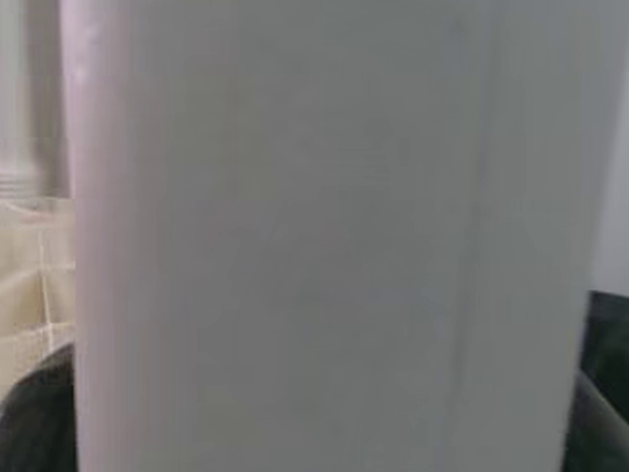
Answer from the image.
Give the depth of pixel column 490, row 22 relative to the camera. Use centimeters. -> around 6.1 centimeters
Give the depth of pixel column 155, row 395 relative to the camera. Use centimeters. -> around 5.3 centimeters
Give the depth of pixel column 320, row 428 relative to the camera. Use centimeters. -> around 5.4 centimeters
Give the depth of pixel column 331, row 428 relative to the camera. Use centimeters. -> around 5.4 centimeters
